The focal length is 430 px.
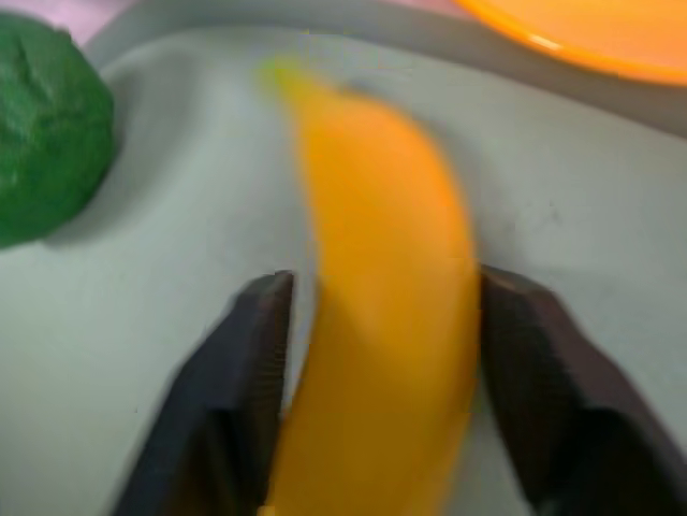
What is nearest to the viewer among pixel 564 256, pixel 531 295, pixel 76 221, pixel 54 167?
pixel 531 295

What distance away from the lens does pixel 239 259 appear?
12.1 cm

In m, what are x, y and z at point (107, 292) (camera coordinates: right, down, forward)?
(-0.072, 0.011, 0.131)

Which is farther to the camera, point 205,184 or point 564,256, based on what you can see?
point 205,184

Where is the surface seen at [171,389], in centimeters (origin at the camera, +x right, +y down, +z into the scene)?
(-2.5, 1.9, 6.2)

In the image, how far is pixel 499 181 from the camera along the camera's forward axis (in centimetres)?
10.7

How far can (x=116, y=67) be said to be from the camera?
0.522ft

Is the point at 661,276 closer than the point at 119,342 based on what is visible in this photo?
Yes

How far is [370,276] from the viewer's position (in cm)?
8.8

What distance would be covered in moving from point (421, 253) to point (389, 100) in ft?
0.178

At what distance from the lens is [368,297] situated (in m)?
0.086

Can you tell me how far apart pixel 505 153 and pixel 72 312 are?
0.448 feet

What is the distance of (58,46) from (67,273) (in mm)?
68

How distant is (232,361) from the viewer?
0.212ft

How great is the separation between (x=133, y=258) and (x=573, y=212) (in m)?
0.125

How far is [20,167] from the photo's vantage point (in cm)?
11.0

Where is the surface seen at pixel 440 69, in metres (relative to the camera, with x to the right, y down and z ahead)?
(0.029, -0.054, 0.119)

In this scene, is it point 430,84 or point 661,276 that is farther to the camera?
point 430,84

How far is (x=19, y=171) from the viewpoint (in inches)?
4.34

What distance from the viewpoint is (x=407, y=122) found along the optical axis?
11.4cm

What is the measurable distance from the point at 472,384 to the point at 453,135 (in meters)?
0.064

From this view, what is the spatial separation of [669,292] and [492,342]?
0.044m

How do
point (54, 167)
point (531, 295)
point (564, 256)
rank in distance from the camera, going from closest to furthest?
point (531, 295) → point (564, 256) → point (54, 167)
